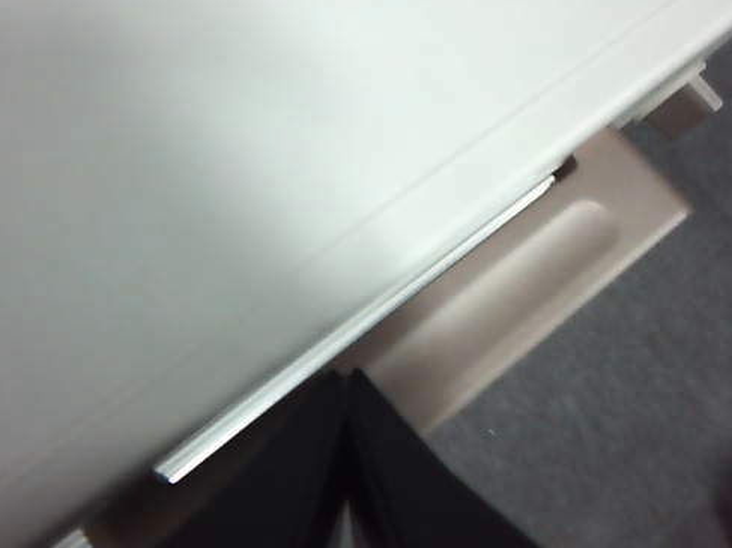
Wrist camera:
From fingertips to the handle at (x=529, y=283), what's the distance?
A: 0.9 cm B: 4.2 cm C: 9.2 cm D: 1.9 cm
B
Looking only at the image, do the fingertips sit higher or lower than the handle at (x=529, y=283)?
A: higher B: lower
B
